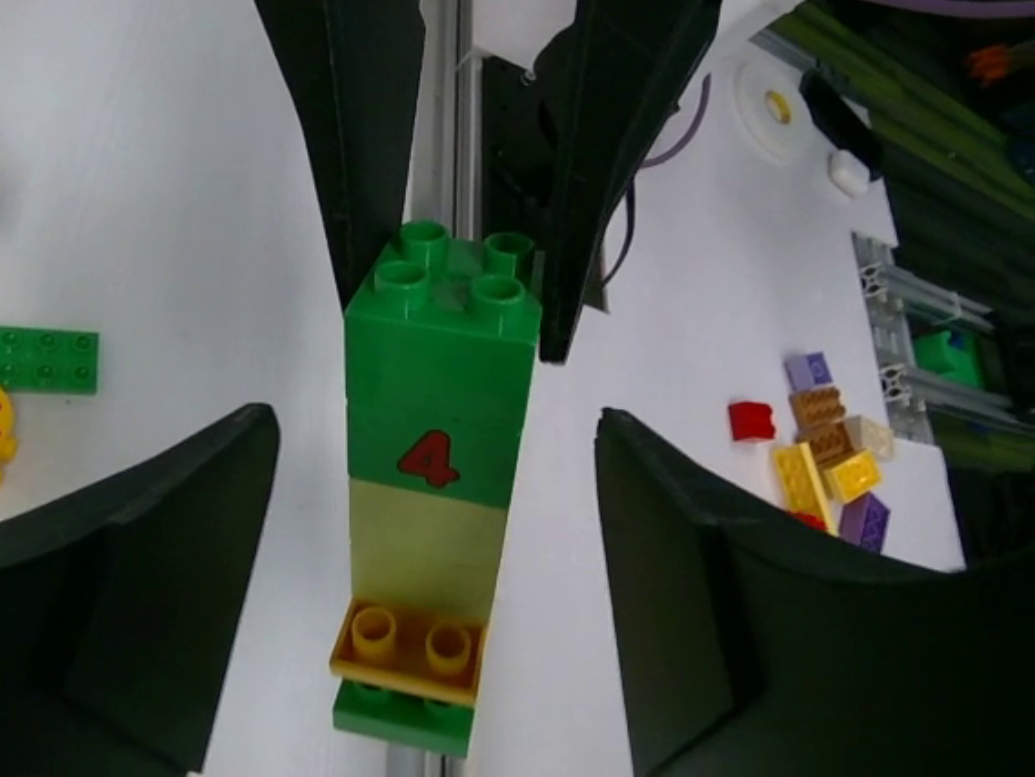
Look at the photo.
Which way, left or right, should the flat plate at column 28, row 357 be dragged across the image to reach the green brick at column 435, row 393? right
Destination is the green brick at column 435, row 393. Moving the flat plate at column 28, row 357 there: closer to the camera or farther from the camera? closer
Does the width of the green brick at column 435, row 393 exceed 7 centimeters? no
